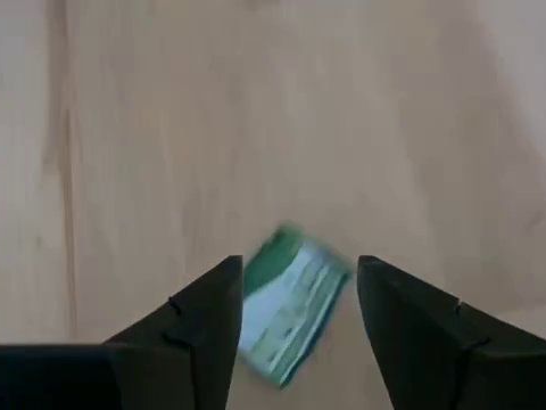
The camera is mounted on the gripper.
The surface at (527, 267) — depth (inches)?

5.2 in

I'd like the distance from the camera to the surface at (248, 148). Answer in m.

0.153 m

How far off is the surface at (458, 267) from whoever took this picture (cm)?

13.3 cm

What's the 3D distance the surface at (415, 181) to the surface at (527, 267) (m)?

0.048 m

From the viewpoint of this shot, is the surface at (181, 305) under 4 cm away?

no

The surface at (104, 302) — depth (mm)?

141 mm

